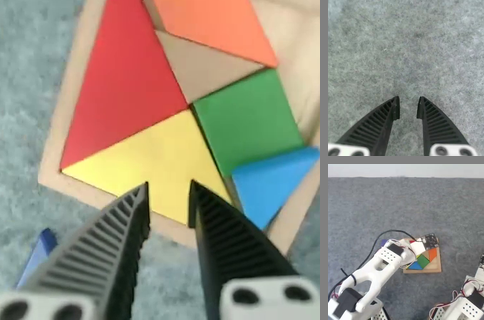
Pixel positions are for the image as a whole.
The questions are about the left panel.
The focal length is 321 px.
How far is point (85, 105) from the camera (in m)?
0.148
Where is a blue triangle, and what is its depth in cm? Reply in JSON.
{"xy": [271, 181], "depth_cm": 13.6}
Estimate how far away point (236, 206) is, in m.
0.143
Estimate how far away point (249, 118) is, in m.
0.134
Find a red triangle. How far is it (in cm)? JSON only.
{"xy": [126, 85], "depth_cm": 14.2}
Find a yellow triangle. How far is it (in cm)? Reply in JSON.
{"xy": [150, 163], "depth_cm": 14.6}
